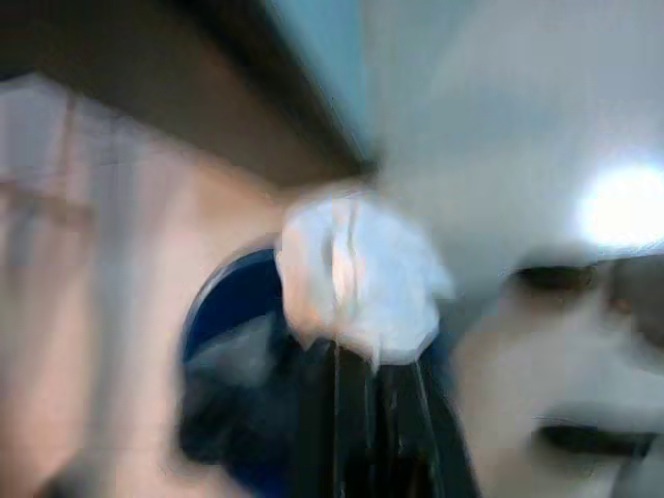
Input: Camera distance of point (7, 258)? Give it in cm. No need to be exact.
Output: 89 cm
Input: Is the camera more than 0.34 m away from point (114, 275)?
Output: Yes
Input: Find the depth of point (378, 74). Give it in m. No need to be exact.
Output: 0.74 m
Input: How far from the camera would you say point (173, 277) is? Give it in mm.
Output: 797 mm
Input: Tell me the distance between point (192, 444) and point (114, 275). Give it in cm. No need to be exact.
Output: 53 cm
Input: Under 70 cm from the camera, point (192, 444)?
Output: Yes
